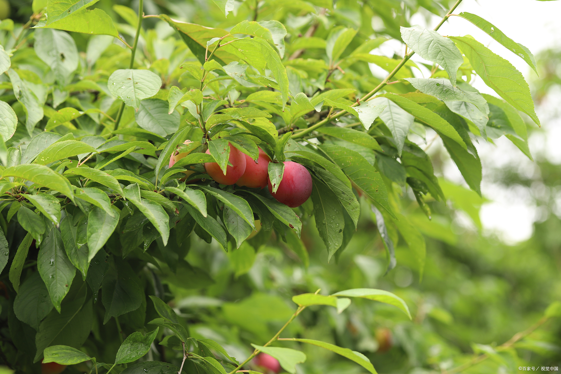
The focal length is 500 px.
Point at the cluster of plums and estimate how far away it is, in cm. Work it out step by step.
Pixel: (259, 175)
Edge pixels: (172, 154), (311, 188)
Apparent size = √((311 − 172)² + (188 − 154)²) = 143 px
True size ≈ 13.1 cm
Distance from the camera = focal length × true size ÷ apparent size = 500 × 13.1 ÷ 143 = 45.8 cm
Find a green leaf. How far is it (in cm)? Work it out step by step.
Pixel: (498, 74)
Edge pixels: (459, 36), (538, 125)
Apparent size = √((538 − 459)² + (125 − 36)²) = 119 px
True size ≈ 11.2 cm
Distance from the camera = focal length × true size ÷ apparent size = 500 × 11.2 ÷ 119 = 47.1 cm
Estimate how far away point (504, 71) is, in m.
0.47
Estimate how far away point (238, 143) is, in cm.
44.4
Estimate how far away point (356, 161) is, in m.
0.49
